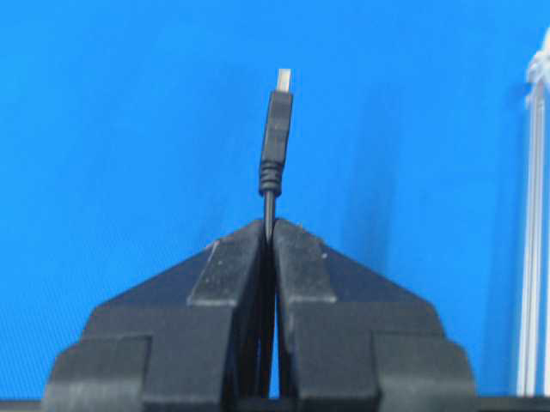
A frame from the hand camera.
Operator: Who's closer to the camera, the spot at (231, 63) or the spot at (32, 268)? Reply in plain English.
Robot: The spot at (32, 268).
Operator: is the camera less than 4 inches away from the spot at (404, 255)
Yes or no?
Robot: No.
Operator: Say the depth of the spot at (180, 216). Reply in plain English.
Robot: It's roughly 8.8 inches from the lens.
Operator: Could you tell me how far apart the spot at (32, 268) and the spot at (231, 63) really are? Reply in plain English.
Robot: Just about 5.0 inches.
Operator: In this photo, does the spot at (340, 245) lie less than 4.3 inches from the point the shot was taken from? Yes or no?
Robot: No.
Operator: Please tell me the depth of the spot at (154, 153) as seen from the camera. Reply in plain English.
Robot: That's 9.3 inches.
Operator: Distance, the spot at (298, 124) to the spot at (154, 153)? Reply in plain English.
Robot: It's about 2.5 inches.
